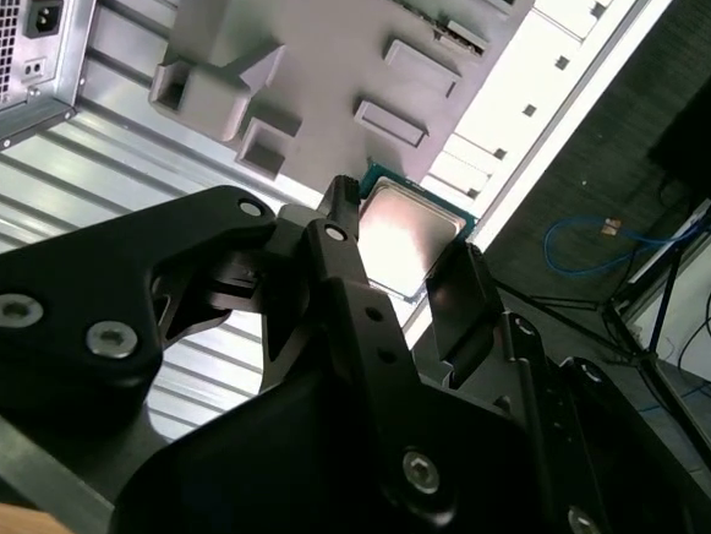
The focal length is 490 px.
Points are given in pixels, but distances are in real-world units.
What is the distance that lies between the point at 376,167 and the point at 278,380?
0.070m

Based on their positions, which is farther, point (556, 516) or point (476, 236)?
point (476, 236)

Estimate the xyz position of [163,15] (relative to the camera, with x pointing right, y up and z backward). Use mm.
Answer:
(-139, 182, -350)

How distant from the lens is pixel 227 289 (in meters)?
0.107

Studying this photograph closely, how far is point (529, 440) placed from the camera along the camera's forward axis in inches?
3.17

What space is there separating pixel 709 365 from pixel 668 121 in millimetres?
760

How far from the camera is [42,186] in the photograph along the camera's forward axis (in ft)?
1.394

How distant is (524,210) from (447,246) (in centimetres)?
126.8

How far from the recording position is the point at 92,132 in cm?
39.8

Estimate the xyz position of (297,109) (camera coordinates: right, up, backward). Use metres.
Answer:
(-0.044, 0.121, -0.374)

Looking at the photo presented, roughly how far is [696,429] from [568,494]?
1239 millimetres

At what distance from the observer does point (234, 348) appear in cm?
51.3

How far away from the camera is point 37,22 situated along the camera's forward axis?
0.317 m

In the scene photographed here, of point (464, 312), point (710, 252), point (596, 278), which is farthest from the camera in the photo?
point (596, 278)

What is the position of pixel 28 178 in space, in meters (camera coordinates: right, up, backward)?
(-0.283, 0.077, -0.421)

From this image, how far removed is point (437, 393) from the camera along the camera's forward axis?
0.086 m

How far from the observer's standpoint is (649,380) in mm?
1123

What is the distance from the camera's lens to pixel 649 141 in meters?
1.212

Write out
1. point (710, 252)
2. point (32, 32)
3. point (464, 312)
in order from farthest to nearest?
point (710, 252) → point (32, 32) → point (464, 312)

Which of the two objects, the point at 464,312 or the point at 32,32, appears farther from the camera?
the point at 32,32

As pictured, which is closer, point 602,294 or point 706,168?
point 706,168

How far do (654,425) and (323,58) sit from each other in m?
1.958
